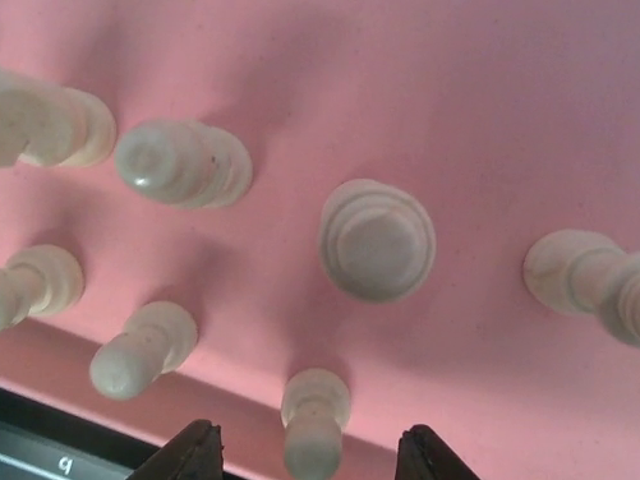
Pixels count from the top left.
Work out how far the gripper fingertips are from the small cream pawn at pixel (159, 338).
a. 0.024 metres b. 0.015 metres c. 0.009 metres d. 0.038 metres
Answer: d
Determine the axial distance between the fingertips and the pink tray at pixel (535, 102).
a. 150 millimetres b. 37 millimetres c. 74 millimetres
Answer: b
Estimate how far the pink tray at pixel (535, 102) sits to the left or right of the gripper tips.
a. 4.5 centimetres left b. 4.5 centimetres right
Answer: b
